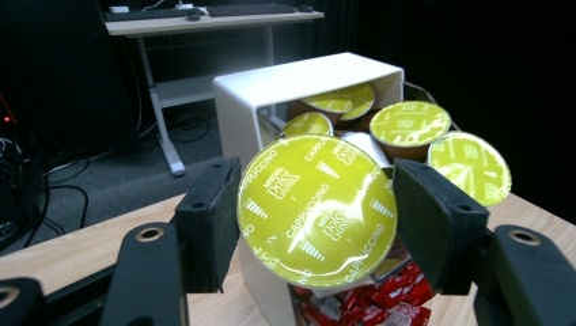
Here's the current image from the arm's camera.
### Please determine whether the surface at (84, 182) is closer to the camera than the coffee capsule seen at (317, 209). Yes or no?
no

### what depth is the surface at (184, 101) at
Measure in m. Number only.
1.728

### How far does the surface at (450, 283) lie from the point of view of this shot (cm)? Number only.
7.1

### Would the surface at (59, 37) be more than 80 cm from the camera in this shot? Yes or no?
yes

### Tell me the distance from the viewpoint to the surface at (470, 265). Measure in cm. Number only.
6.9

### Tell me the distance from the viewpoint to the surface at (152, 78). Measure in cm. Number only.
167.8

